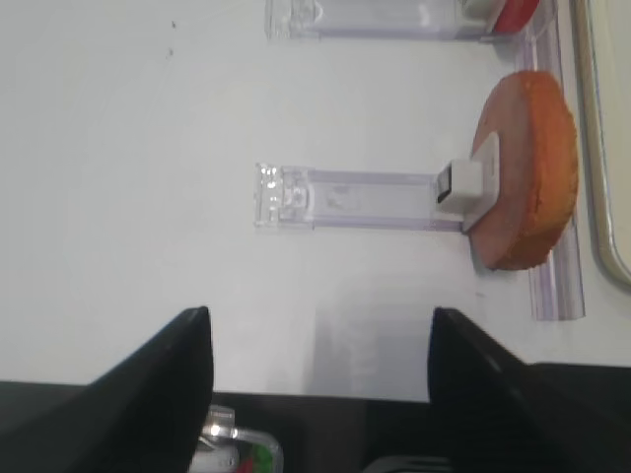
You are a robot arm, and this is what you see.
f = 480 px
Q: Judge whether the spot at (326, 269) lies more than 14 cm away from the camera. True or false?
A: True
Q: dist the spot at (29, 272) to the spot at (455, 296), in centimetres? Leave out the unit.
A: 25.0
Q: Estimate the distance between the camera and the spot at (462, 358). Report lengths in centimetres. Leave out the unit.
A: 9.4
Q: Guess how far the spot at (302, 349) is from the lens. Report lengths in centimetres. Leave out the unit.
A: 27.4
